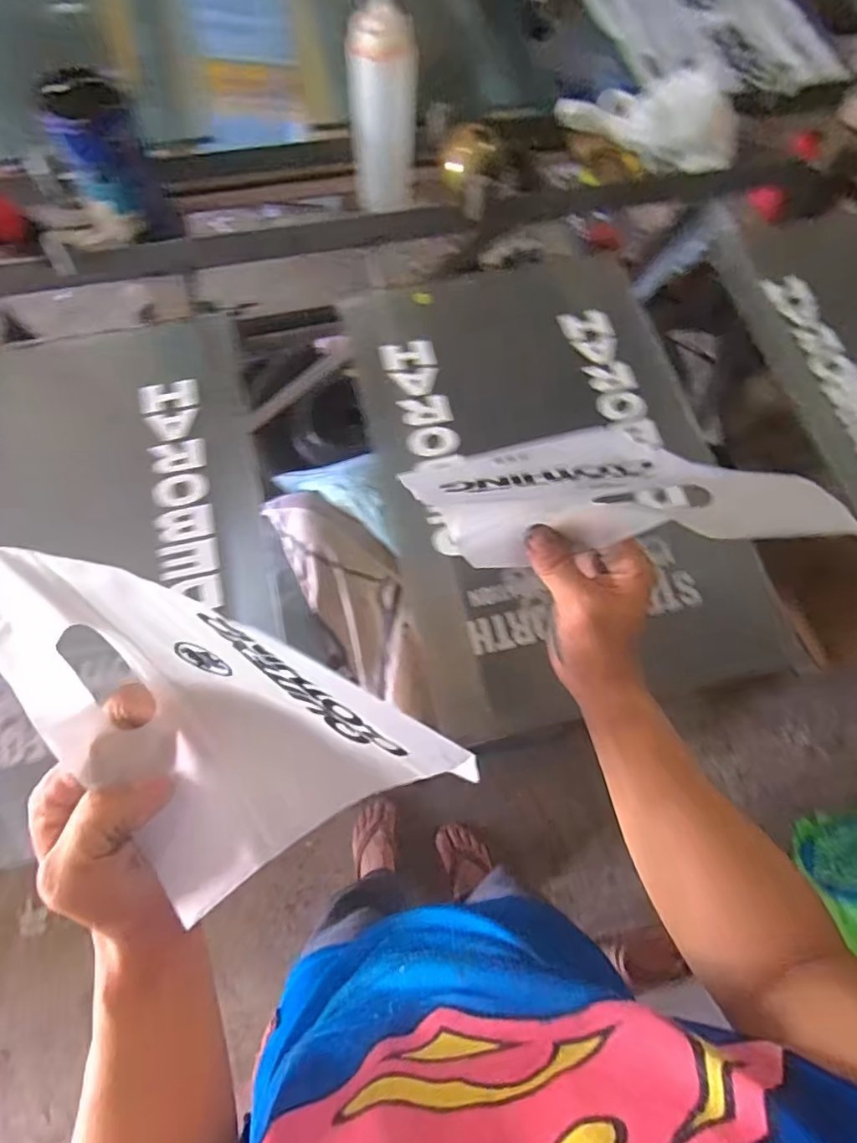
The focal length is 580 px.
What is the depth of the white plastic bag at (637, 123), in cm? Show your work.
Edges: (558, 122), (718, 83)
True span ≈ 23.5 cm
Apparent span = √((718 - 558)² + (122 - 83)²) = 165 px
Distance = focal length · true span / apparent span = 580 · 23.5 / 165 = 82.6 cm
